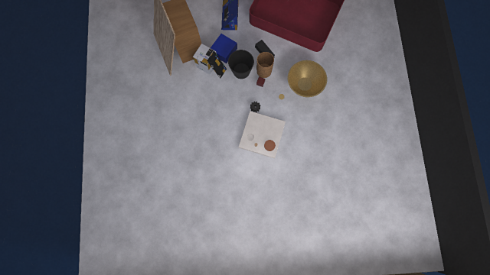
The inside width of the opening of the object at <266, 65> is 5 centimeters.
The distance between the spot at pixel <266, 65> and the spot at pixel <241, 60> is 9 centimeters.
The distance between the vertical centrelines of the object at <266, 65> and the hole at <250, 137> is 25 centimeters.
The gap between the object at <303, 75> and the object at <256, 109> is 11 centimeters.
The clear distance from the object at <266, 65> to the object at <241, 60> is 1 centimeter.
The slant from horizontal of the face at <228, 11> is 58°.
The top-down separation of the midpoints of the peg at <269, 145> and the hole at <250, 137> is 7 centimeters.
